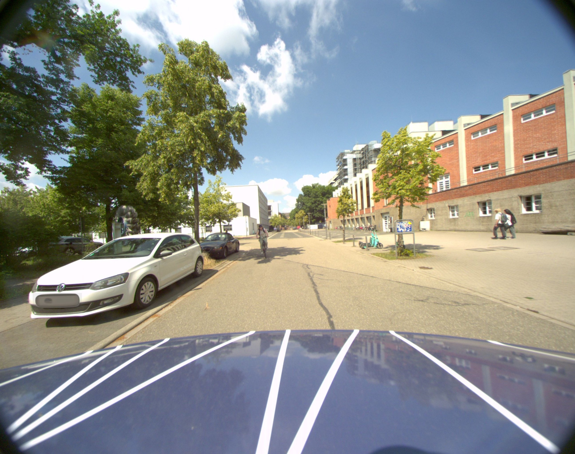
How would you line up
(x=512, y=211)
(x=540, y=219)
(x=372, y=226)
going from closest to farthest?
(x=540, y=219) → (x=512, y=211) → (x=372, y=226)

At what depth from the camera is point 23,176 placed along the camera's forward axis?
14.6 m

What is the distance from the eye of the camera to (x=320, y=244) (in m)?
18.0

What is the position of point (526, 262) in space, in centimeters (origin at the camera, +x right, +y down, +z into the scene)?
(806, 112, 683)

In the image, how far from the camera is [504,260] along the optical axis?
23.8ft

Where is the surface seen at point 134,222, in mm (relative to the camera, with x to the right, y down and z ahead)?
(-8989, -409, 11750)

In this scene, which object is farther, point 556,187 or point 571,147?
point 571,147

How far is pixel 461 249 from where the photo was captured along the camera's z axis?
10.3 metres

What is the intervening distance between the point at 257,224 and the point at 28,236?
53.7m

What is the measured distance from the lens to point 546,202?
1227 centimetres

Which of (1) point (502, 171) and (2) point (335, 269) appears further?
(1) point (502, 171)

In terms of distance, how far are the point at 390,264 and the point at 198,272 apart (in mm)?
7095

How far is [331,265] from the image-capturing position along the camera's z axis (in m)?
8.37

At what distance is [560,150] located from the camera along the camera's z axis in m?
15.2

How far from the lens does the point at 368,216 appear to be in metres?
36.9

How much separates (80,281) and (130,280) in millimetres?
708

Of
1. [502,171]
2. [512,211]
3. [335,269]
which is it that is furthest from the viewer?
[502,171]

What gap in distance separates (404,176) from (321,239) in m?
15.8

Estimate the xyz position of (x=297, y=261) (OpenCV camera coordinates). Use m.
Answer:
(0.42, 1.55, 9.66)

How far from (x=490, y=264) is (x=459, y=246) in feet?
15.8

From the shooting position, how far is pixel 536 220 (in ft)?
42.1

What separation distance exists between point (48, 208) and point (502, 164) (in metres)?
49.9

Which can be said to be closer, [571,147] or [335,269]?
[335,269]
